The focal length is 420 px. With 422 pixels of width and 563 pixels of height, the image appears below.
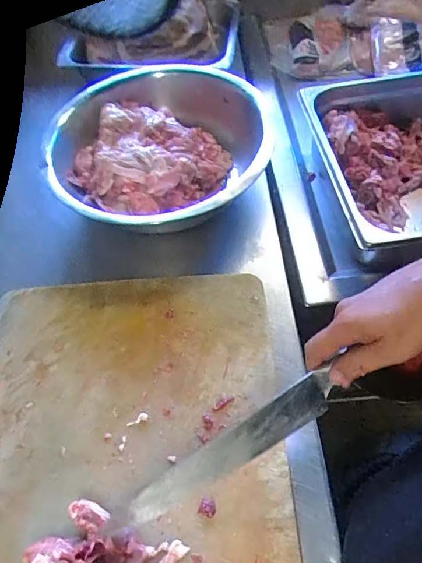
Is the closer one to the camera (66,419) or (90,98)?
(66,419)

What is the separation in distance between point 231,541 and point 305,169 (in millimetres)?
546

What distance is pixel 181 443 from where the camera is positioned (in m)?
0.437

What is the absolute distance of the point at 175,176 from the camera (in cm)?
59.4

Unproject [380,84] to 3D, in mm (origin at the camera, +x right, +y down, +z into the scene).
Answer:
(274, -317, 669)

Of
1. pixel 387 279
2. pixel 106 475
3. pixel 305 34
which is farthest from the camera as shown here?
pixel 305 34

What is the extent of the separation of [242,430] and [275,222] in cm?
32.9

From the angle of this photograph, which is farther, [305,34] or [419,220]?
[305,34]

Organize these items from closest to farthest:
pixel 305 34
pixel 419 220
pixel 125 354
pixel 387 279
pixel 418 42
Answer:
pixel 387 279
pixel 125 354
pixel 419 220
pixel 418 42
pixel 305 34

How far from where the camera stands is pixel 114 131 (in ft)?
2.124

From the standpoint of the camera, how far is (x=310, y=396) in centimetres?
38.6

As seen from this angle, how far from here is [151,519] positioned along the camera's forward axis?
0.398 meters

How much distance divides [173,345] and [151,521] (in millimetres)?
183

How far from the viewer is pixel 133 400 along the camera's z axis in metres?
0.462

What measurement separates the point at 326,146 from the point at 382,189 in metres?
0.110

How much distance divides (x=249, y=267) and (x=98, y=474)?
31.3 centimetres

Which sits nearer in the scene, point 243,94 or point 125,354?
point 125,354

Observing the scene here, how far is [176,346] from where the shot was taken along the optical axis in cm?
49.7

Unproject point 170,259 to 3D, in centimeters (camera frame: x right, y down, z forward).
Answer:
(-6.0, -3.3, 61.8)

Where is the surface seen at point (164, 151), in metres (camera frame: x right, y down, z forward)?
(-0.068, -0.191, 0.608)

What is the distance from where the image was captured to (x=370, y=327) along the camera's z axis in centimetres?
34.5

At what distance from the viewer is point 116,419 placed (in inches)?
17.73

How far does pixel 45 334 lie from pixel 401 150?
58.3cm
